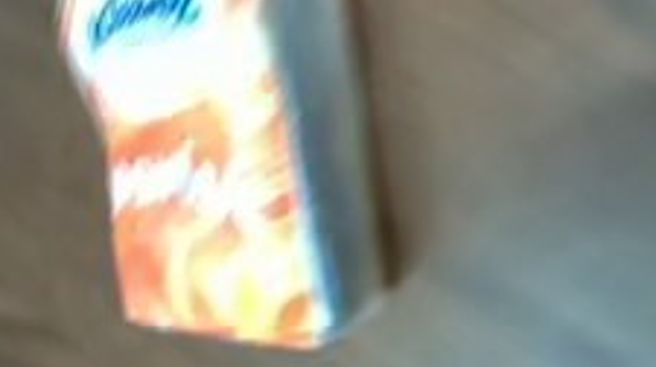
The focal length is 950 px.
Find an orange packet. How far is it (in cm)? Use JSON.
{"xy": [208, 50], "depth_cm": 16.1}
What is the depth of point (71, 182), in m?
0.23
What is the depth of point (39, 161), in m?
0.24
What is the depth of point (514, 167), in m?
0.17
